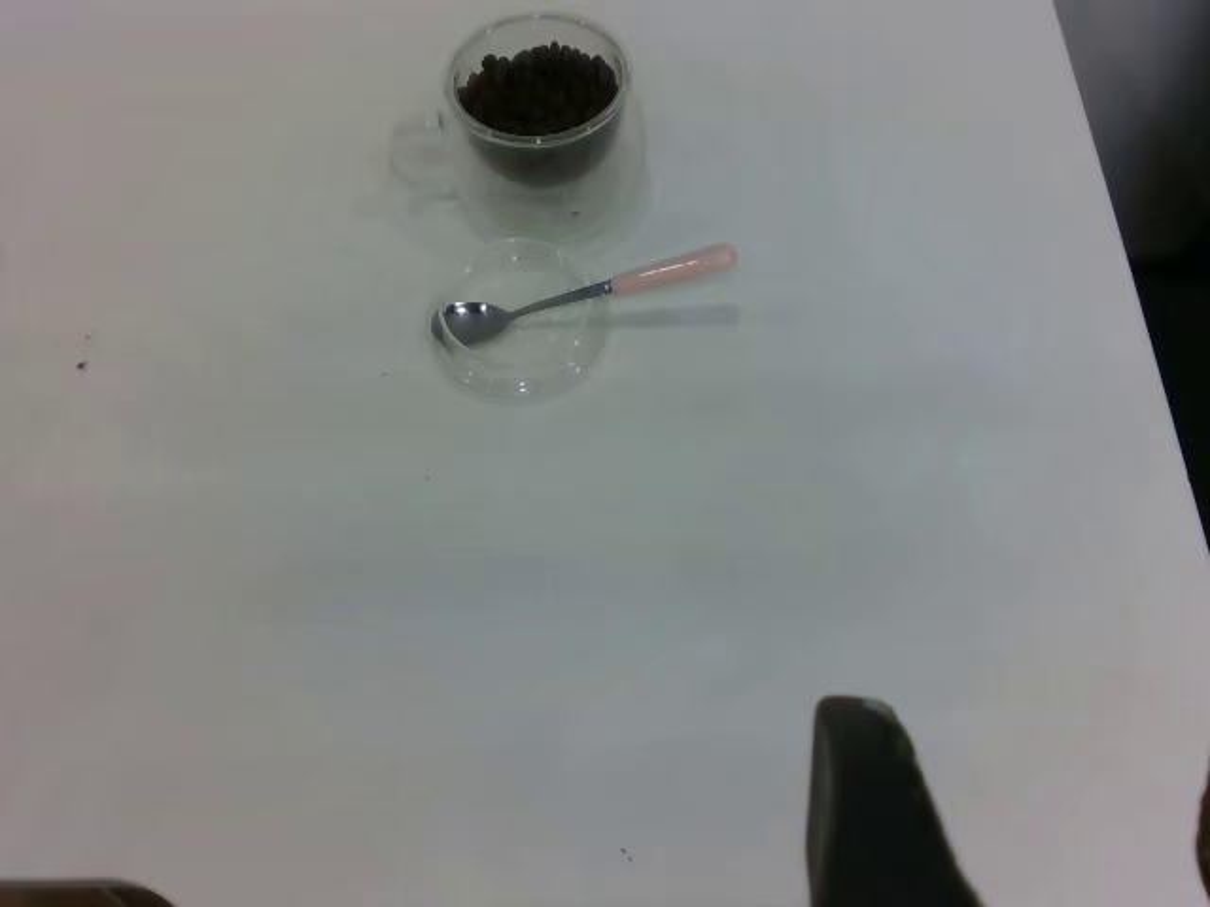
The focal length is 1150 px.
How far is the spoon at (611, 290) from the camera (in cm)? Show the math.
True span ~ 14.4 cm
Edge pixels: (446, 327), (735, 264)
Span in pixels = sqrt((735 - 446)**2 + (327 - 264)**2) = 296 px
Distance from the camera = focal length * true span / span in pixels = 1150 * 14.4 / 296 = 55.9 cm
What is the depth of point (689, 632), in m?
0.487
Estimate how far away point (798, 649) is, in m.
0.481
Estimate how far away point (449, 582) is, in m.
0.501
